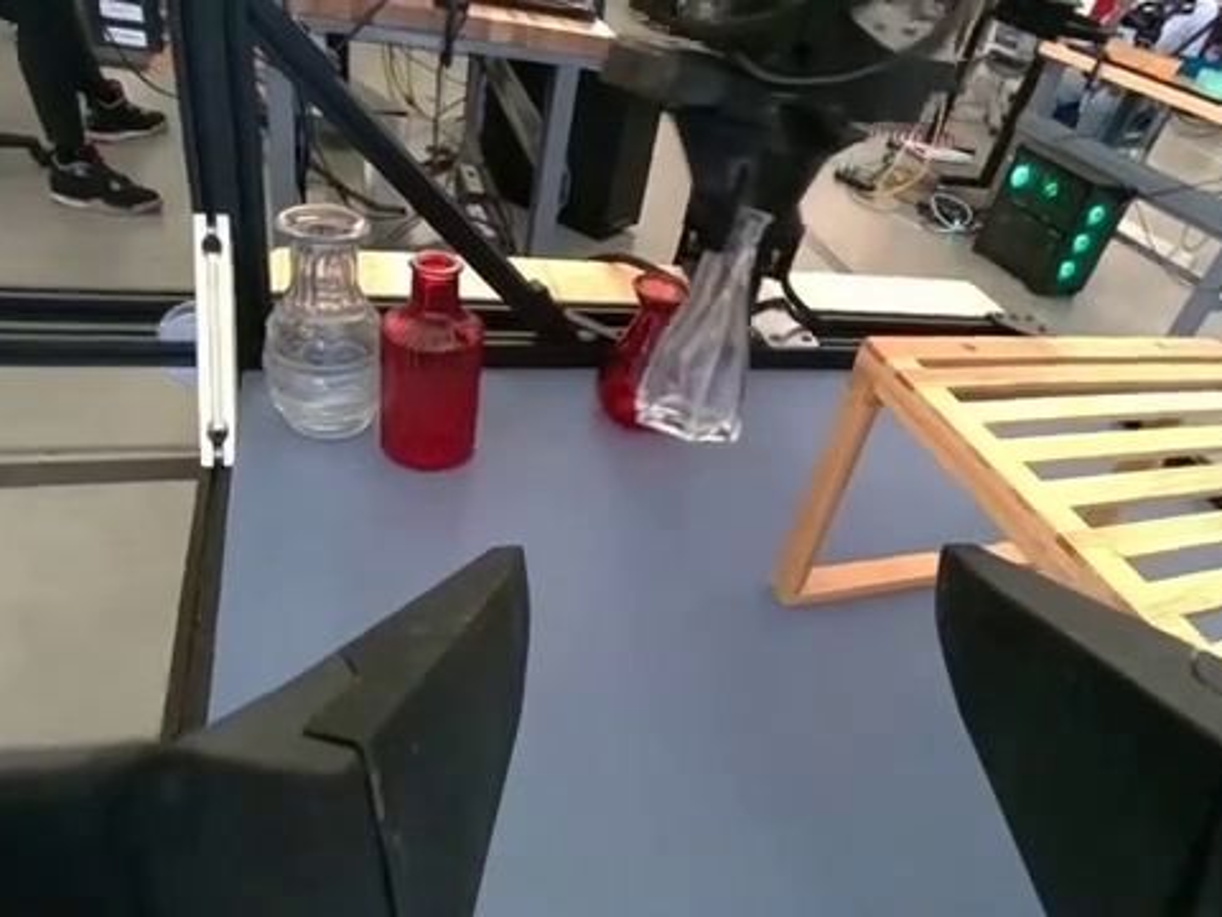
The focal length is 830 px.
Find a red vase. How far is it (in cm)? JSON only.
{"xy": [431, 355], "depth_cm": 46.6}
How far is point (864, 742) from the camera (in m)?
0.413
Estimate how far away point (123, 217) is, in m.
2.204
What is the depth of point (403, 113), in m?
2.748
